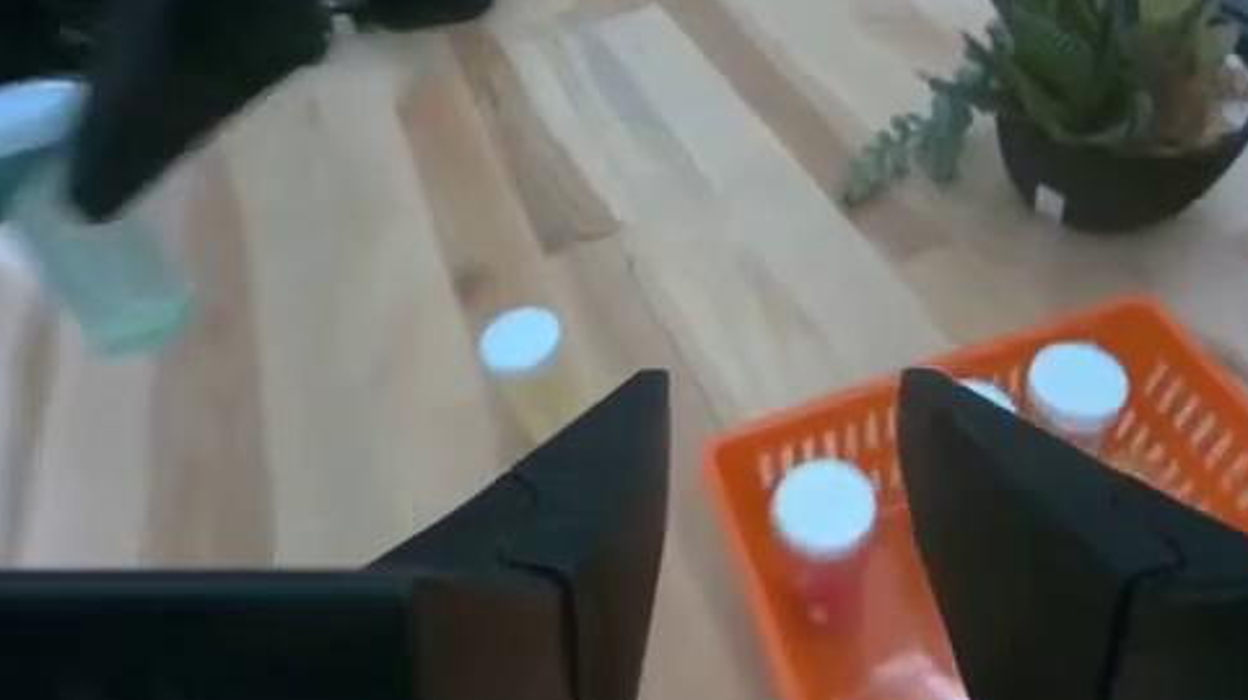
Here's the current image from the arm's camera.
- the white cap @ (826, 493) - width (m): 0.027
